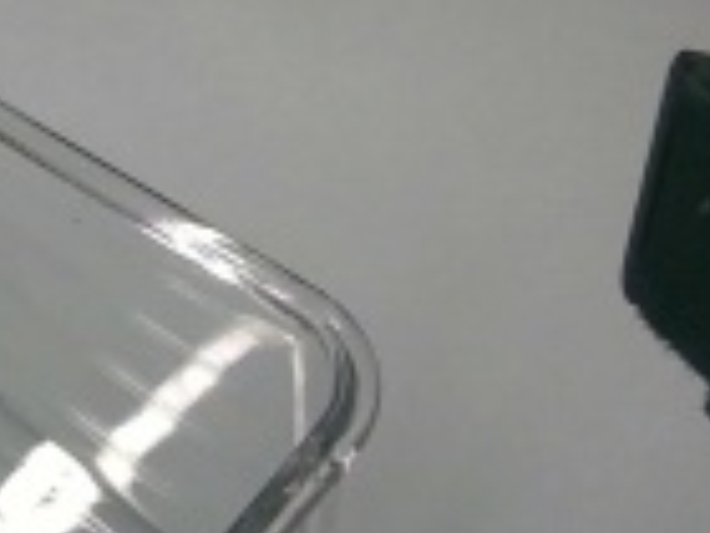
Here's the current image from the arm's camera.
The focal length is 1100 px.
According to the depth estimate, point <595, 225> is 20 centimetres from the camera.
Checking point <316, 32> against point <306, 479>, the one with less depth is point <306, 479>.
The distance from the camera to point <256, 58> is 23 centimetres.
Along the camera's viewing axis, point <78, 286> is 19 centimetres out.
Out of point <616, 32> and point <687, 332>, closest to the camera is point <687, 332>.
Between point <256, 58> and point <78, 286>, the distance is 7 centimetres.
